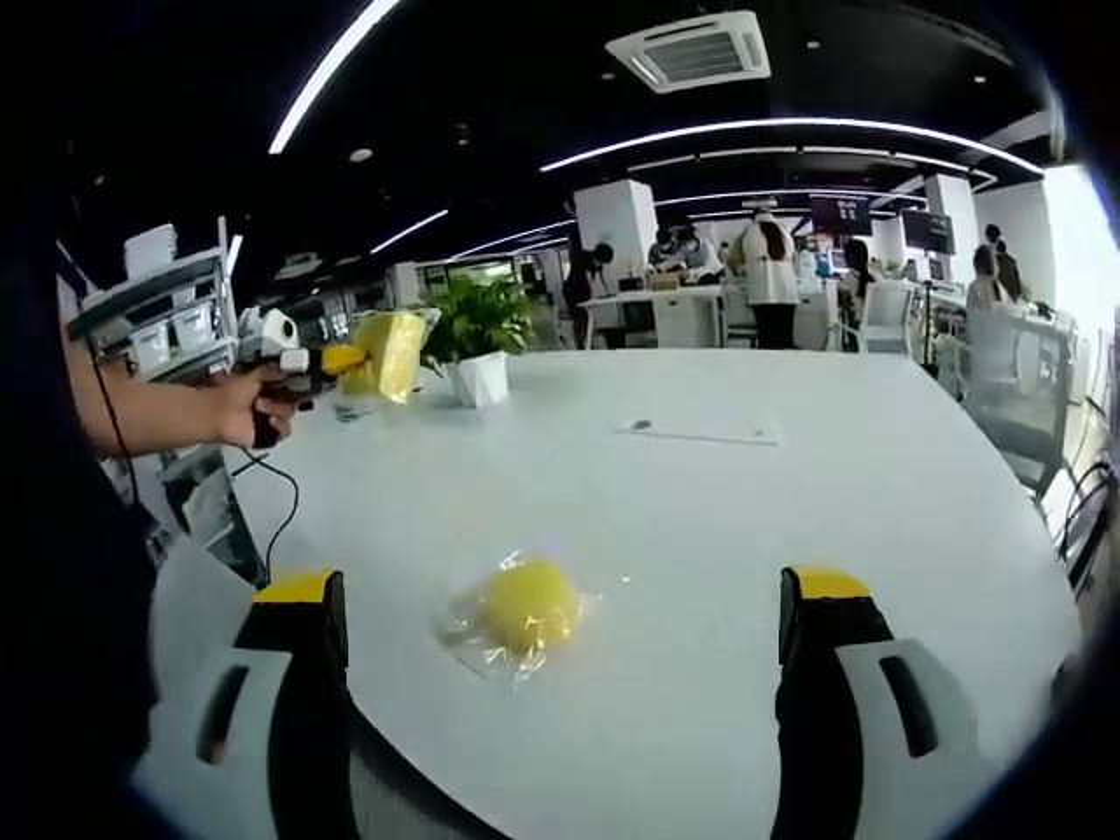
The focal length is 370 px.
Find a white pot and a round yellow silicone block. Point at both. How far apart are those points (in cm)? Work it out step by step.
White pot: pixel (480, 380), depth ≈ 89.5 cm
Round yellow silicone block: pixel (531, 604), depth ≈ 28.1 cm
Difference across the image ≈ 30.0 cm
Depth difference = 89.5 - 28.1 = 61.4 cm
Straight-line distance = √(difference across the image² + depth difference²) = √(30.0² + 61.4²) = 68.3 cm
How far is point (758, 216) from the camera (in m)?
2.027
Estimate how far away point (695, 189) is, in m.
4.863
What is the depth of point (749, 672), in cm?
20.1
